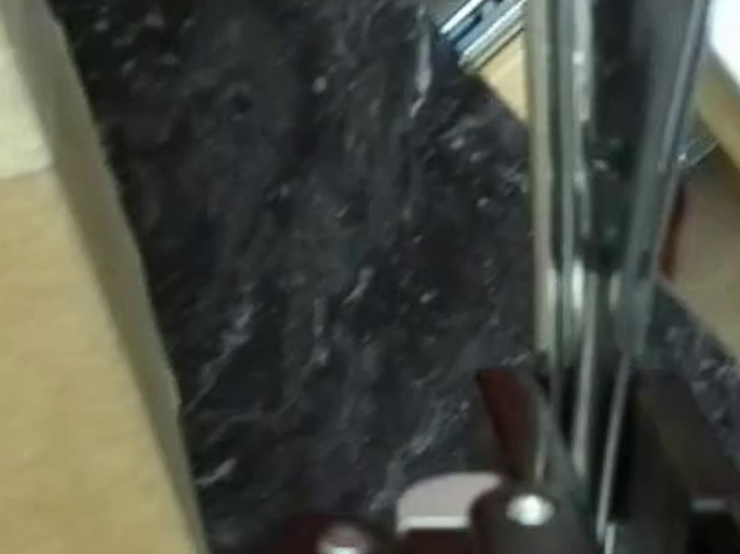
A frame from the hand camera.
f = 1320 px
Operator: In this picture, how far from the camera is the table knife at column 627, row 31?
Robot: 151 millimeters
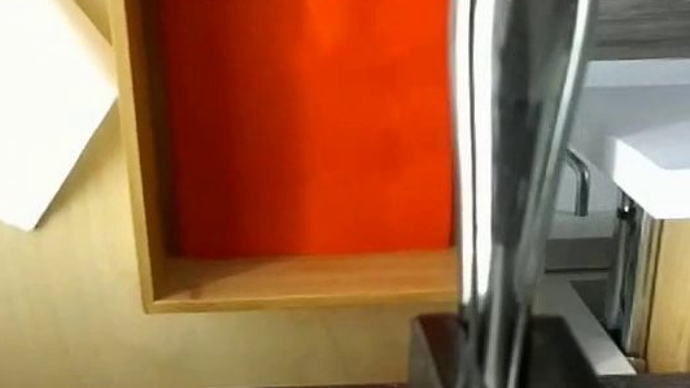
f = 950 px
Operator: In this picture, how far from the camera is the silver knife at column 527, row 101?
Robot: 146 millimeters
